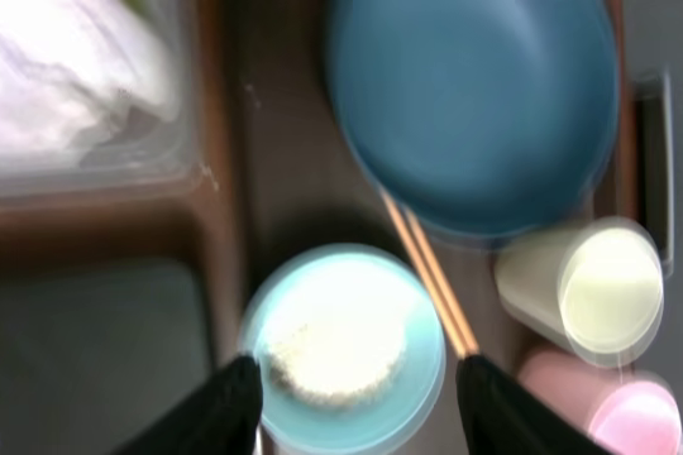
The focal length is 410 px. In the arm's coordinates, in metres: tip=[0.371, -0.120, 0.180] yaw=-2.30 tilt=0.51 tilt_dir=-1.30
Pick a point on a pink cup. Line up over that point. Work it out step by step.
Pink cup: at (615, 405)
Where the gripper would land: (282, 280)
Error right in the image: about 0.194 m
Error up in the image: about -0.076 m
Image right, in the arm's axes = (cos(yaw), sin(yaw)) = (cos(-2.30), sin(-2.30)) = (-0.666, -0.746)
Image up, in the arm's axes = (-sin(yaw), cos(yaw)) = (0.746, -0.666)
Move = error right * image right + error up * image up = 0.194 * (-0.666, -0.746) + (-0.076) * (0.746, -0.666) = (-0.186, -0.094) m
New position = tip + move = (0.371, -0.120) + (-0.186, -0.094) = (0.185, -0.214) m
Length of the move = sqrt((-0.186)^2 + (-0.094)^2) = 0.208 m
Already lined up (within 0.02 m)? 0.208 >= 0.02, so no
